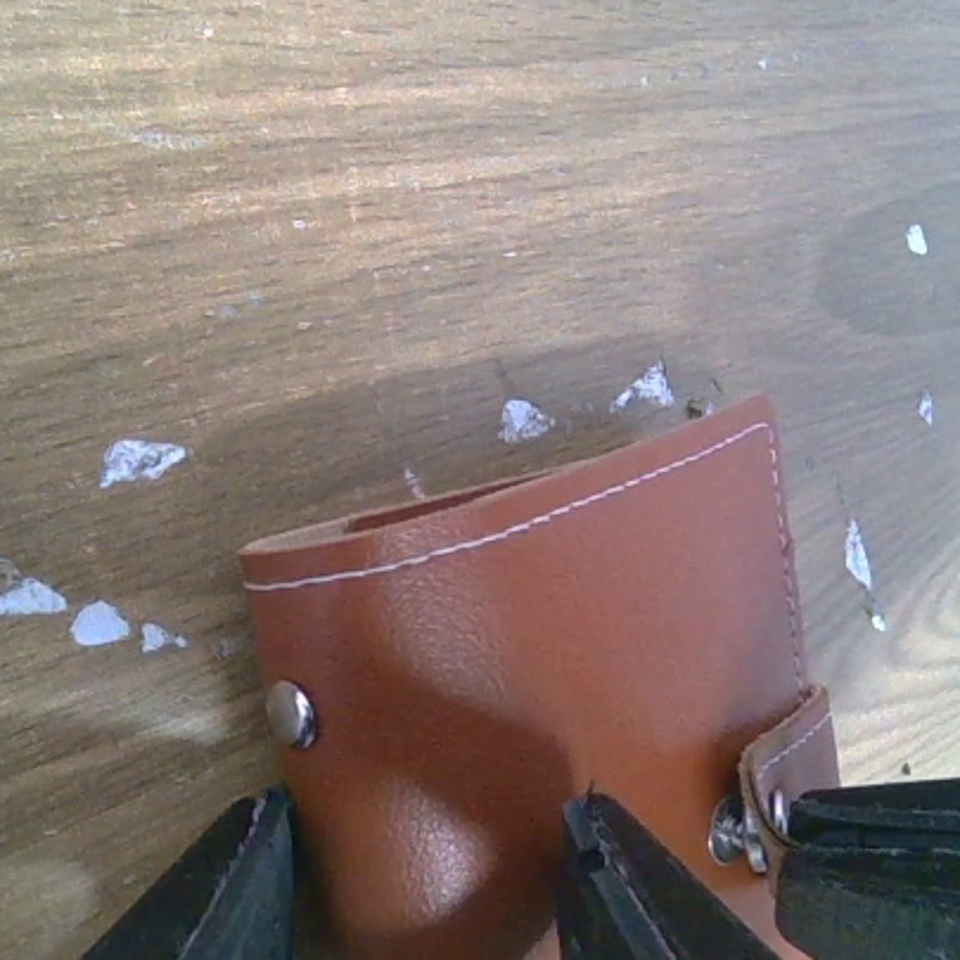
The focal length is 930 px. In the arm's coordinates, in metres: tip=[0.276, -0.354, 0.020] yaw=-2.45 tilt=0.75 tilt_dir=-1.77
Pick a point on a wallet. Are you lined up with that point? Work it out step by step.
Wallet: pixel (501, 650)
Going straight down, the gripper lands at: (423, 857)
Error right in the image ≈ 0.002 m
Error up in the image ≈ 0.022 m
Image right, in the arm's axes = (cos(yaw), sin(yaw)) = (cos(-2.45), sin(-2.45)) = (-0.770, -0.638)
Image up, in the arm's axes = (-sin(yaw), cos(yaw)) = (0.638, -0.770)
Move = error right * image right + error up * image up = 0.002 * (-0.770, -0.638) + 0.022 * (0.638, -0.770) = (0.012, -0.018) m
Goal = tip + move = (0.276, -0.354) + (0.012, -0.018) = (0.288, -0.372) m
Distance to move = sqrt(0.012^2 + (-0.018)^2) = 0.022 m
Lined up (within 0.02 m)? 0.022 >= 0.02, so no
